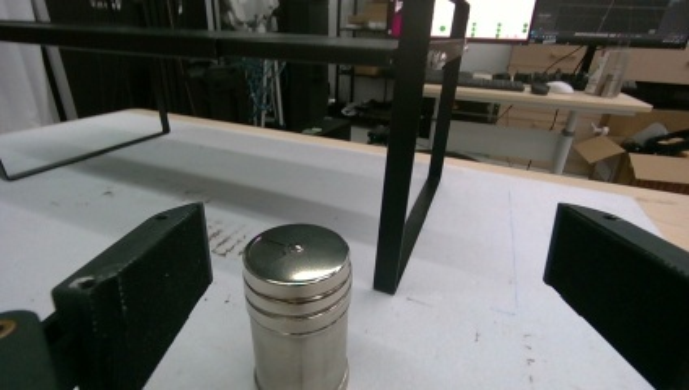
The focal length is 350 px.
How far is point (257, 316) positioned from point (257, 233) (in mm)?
169

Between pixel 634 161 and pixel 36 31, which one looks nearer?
pixel 36 31

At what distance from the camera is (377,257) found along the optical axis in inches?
8.62

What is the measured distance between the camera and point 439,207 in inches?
13.63

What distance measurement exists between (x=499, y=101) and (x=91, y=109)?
6.352ft

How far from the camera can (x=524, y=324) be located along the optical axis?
8.27 inches

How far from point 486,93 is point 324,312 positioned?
125.9 cm

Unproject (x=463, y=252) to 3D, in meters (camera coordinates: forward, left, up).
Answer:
(0.276, -0.094, -0.045)

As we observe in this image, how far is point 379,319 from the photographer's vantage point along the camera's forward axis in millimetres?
209

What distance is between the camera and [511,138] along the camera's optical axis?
5.420 feet

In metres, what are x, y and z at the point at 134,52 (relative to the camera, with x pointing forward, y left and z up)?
(0.235, 0.141, 0.096)

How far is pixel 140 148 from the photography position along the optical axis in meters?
0.465

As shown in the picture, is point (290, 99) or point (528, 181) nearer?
point (528, 181)

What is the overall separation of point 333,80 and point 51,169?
3.086 meters

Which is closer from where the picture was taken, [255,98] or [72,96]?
[72,96]

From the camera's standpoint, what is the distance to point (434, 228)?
309mm

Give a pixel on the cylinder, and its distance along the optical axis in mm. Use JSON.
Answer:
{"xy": [298, 306], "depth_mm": 120}

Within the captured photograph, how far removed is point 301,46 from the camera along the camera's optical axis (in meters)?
0.193
